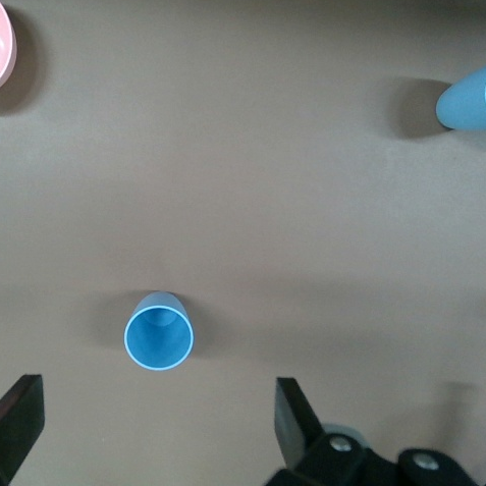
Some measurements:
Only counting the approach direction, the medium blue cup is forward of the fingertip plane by 14in.
